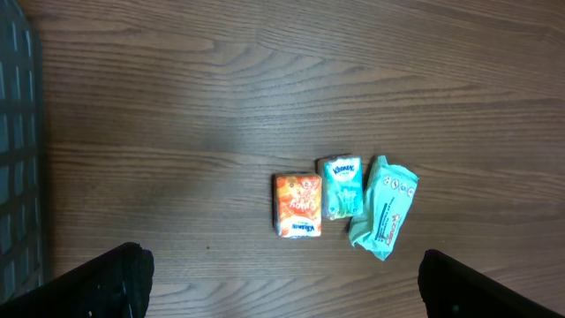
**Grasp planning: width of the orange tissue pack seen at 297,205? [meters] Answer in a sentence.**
The orange tissue pack seen at 297,205 is approximately 0.05 meters in width.

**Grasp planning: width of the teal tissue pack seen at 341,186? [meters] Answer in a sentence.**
The teal tissue pack seen at 341,186 is approximately 0.05 meters in width.

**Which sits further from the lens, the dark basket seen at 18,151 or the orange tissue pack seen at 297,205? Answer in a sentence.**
Checking the orange tissue pack seen at 297,205 against the dark basket seen at 18,151, the farther from the camera turns out to be the orange tissue pack.

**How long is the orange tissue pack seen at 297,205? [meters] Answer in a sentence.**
Along its longest axis, the orange tissue pack seen at 297,205 measures 0.08 meters.

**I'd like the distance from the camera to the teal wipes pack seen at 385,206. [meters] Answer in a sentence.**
The depth of the teal wipes pack seen at 385,206 is 0.37 meters.

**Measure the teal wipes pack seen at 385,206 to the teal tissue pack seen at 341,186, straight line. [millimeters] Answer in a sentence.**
Taking depth into account, the teal wipes pack seen at 385,206 and the teal tissue pack seen at 341,186 are 74 millimeters apart.

